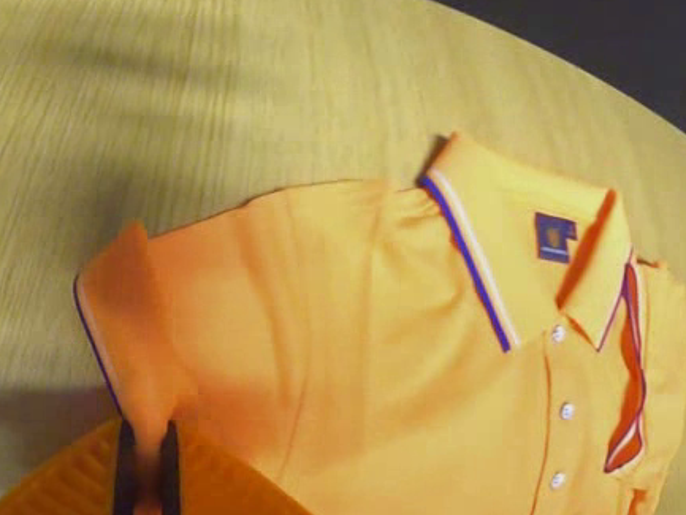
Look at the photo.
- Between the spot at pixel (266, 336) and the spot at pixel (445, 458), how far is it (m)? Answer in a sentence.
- The Euclidean distance from the spot at pixel (445, 458) to the spot at pixel (266, 336) measures 0.105 m.
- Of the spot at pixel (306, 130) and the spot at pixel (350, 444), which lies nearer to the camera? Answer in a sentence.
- Comparing the spot at pixel (306, 130) and the spot at pixel (350, 444), the smaller distance from the camera belongs to the spot at pixel (350, 444).
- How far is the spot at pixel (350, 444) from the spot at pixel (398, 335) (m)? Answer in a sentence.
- Measured point to point, the spot at pixel (350, 444) and the spot at pixel (398, 335) are 0.058 m apart.
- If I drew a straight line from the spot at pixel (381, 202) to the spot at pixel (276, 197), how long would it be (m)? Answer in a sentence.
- The straight-line distance between the spot at pixel (381, 202) and the spot at pixel (276, 197) is 0.055 m.
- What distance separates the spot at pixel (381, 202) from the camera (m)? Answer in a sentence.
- The spot at pixel (381, 202) appears at a camera distance of 0.250 m.
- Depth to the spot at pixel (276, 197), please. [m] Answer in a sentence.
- The camera sees the spot at pixel (276, 197) at a depth of 0.224 m.
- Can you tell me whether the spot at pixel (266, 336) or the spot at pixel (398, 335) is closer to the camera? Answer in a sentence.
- Of the spot at pixel (266, 336) and the spot at pixel (398, 335), nearest the camera position is the spot at pixel (266, 336).
